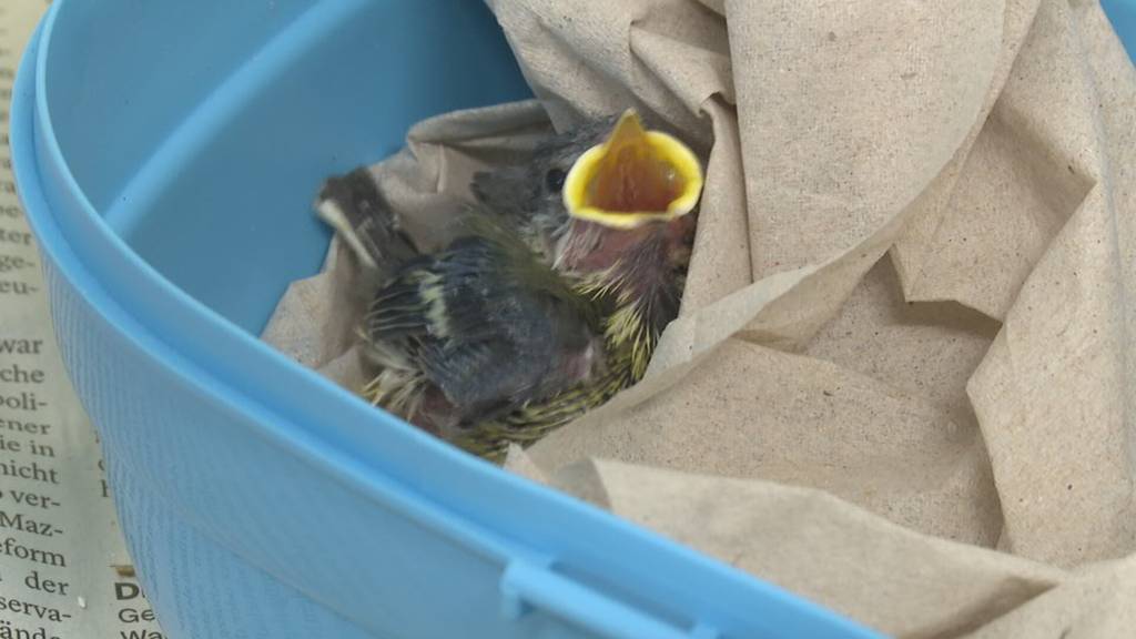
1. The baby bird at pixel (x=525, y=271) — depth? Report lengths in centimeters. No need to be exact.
28 cm or so.
